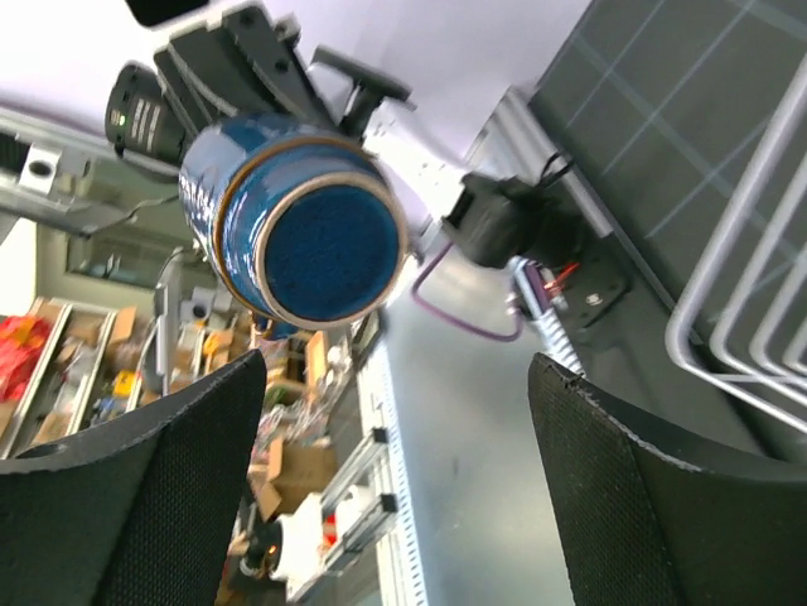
Query: To center the gripper on the dish rack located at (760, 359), go left or right?
Result: right
Query: Please estimate how far the dish rack lies ahead of the gripper tips along its pointing axis. I need it in cm. No need to be exact. Number only.
Result: 11
